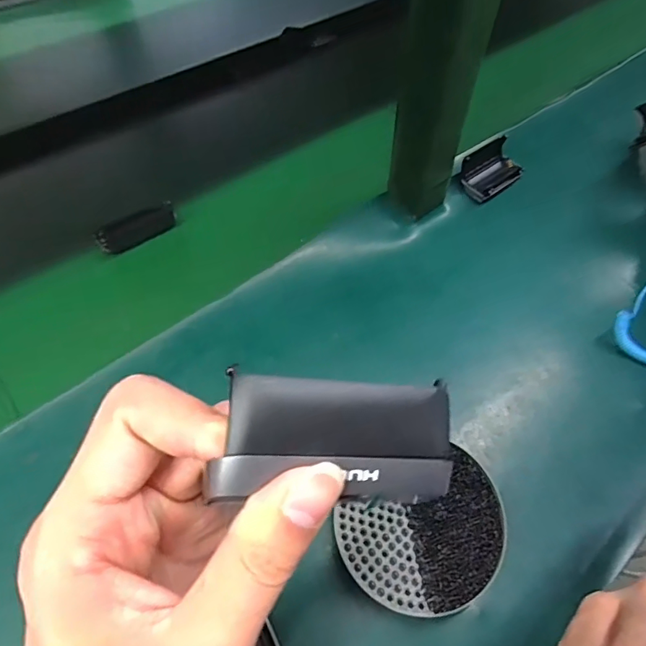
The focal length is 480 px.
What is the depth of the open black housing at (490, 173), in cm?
52.5
